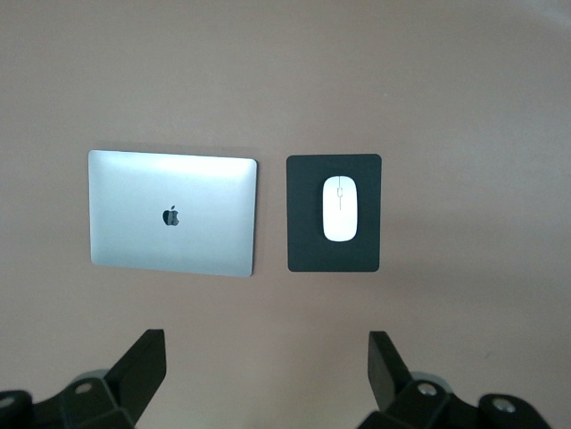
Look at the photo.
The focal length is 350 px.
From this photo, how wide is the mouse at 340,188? 6 centimeters.
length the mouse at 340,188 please 11 centimeters.
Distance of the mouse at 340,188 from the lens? 58 centimeters.
